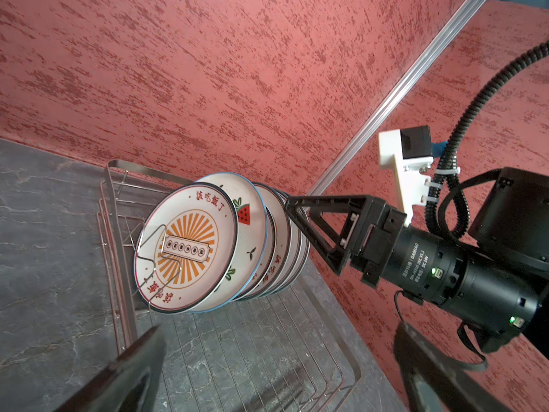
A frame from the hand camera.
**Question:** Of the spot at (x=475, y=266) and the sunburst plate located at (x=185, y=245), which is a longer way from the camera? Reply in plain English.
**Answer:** Between the sunburst plate located at (x=185, y=245) and the spot at (x=475, y=266), the one that lies farther from the camera is the sunburst plate located at (x=185, y=245).

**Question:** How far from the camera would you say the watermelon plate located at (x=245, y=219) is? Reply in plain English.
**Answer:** The camera sees the watermelon plate located at (x=245, y=219) at a depth of 35.9 cm.

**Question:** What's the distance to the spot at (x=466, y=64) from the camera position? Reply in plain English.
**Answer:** From the look of it, the spot at (x=466, y=64) is 69.4 cm from the camera.

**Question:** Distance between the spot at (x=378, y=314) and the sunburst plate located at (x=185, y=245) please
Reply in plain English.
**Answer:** The estimated distance from the sunburst plate located at (x=185, y=245) to the spot at (x=378, y=314) is 65.0 cm.

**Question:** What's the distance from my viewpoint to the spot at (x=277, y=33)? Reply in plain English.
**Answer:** The spot at (x=277, y=33) sits 49.4 cm from the camera.

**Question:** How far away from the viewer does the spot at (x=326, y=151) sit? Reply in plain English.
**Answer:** Measured from the camera, the spot at (x=326, y=151) is 83.8 cm away.

